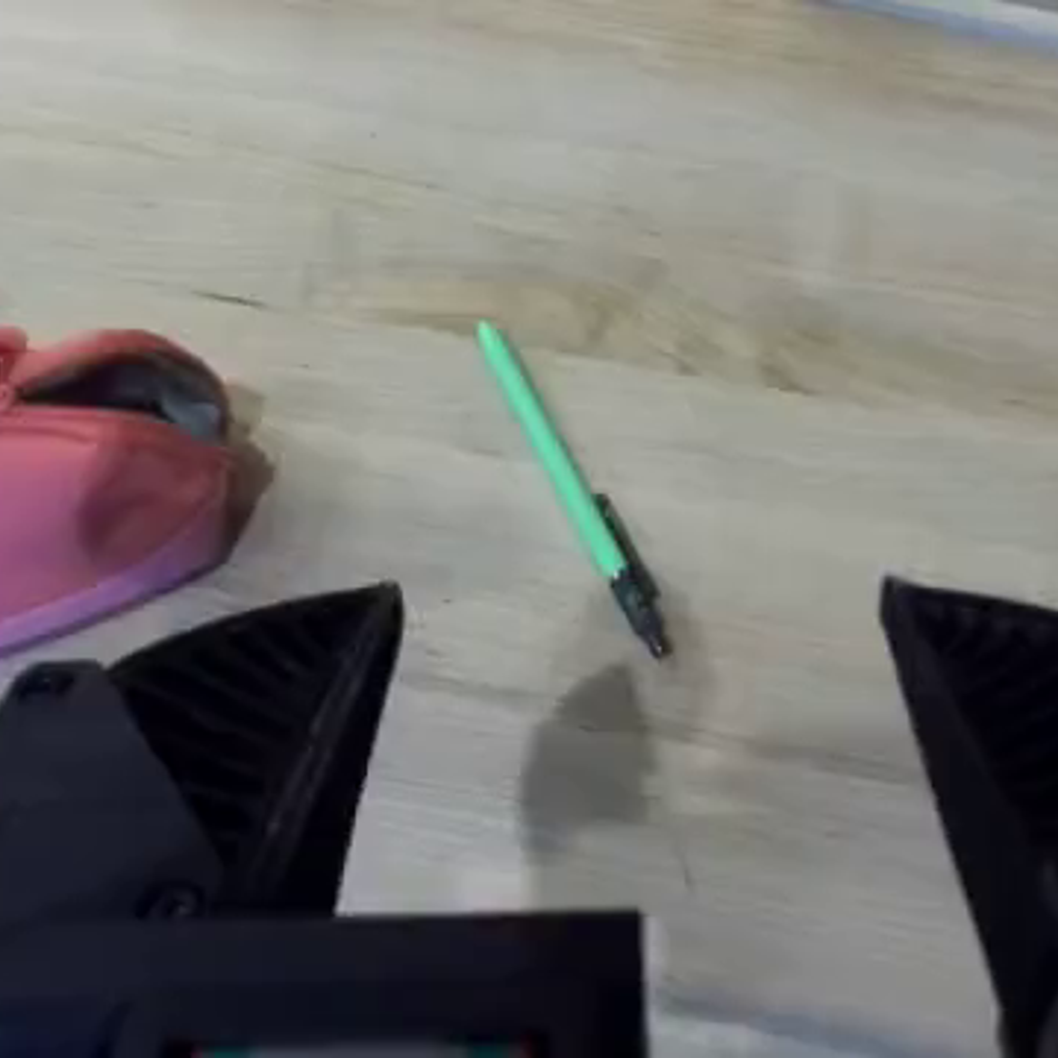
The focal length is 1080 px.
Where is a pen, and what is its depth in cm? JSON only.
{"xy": [568, 483], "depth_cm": 39.7}
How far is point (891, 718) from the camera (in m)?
0.379
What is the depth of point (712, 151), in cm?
43.6
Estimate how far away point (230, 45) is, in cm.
46.0
